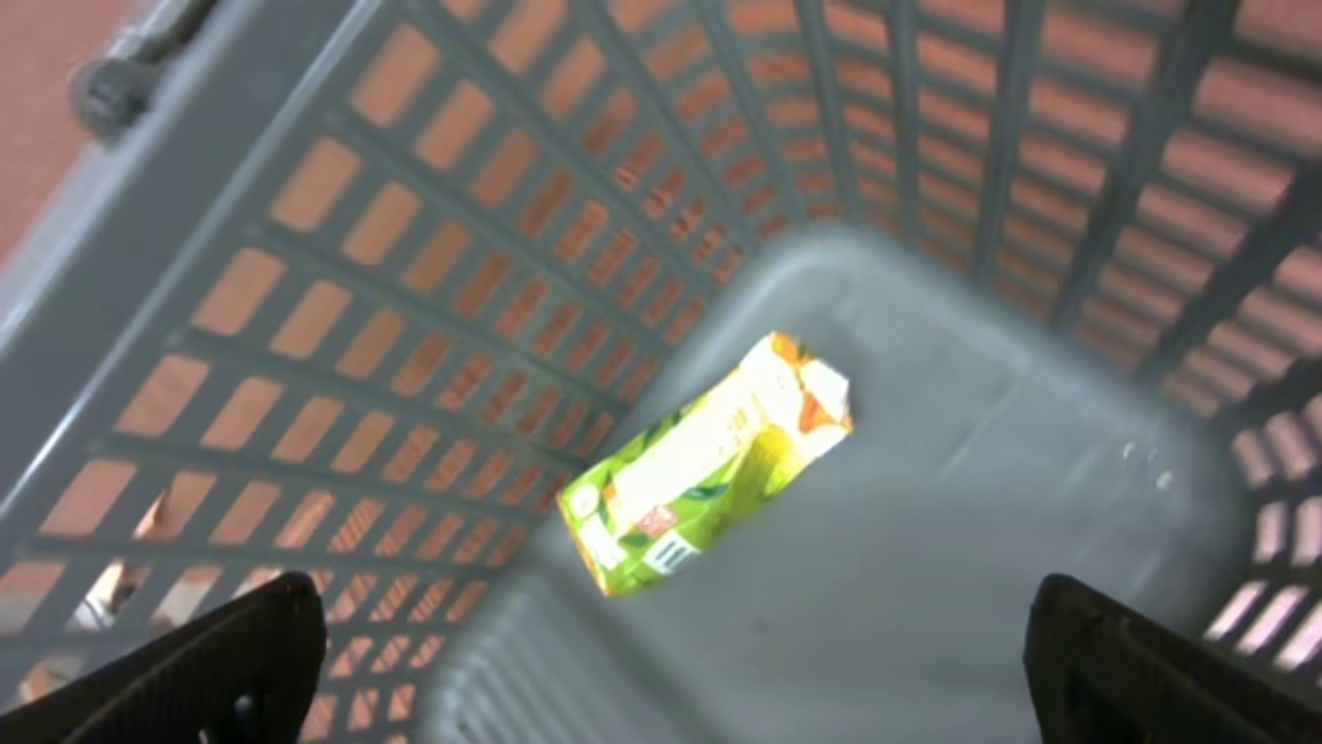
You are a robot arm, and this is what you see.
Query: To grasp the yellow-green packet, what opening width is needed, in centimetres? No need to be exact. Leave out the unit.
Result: 6
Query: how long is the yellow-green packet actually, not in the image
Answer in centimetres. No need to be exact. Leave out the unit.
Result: 14
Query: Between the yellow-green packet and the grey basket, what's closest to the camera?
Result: grey basket
